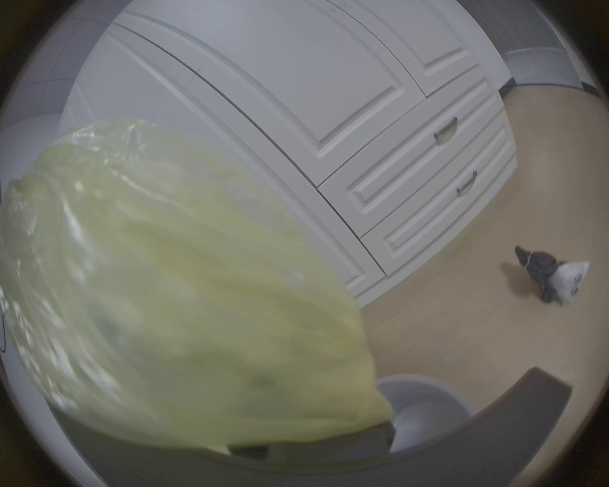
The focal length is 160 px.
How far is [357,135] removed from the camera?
0.327 meters

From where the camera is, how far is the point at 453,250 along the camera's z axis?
0.442 metres

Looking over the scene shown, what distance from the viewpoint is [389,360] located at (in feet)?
1.224

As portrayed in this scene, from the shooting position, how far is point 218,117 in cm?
29.9

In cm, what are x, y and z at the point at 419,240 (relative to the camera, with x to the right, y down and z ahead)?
(36.0, -1.1, 44.7)

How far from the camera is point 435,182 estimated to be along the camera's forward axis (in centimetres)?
36.8

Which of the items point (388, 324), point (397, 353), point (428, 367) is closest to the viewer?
point (428, 367)

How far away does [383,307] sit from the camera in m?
0.524

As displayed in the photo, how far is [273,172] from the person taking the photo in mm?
364

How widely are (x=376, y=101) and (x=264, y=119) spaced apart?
0.266 m

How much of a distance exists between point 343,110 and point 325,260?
39.1cm

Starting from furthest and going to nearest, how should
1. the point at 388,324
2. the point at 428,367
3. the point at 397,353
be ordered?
the point at 388,324
the point at 397,353
the point at 428,367

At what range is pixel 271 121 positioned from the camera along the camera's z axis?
31.3cm

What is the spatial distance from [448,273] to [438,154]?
358 millimetres

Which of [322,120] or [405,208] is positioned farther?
[405,208]

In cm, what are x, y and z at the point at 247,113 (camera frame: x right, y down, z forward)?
(-12.9, -30.0, 30.0)

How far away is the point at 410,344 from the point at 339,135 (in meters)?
0.573

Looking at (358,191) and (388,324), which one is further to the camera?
(388,324)

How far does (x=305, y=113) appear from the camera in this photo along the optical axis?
0.307 meters

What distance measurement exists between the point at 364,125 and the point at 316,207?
9.15 inches

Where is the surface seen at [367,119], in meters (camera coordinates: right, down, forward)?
(0.147, -0.291, 0.310)

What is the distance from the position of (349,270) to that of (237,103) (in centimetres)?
53.9

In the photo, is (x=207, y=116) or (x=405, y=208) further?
(x=405, y=208)
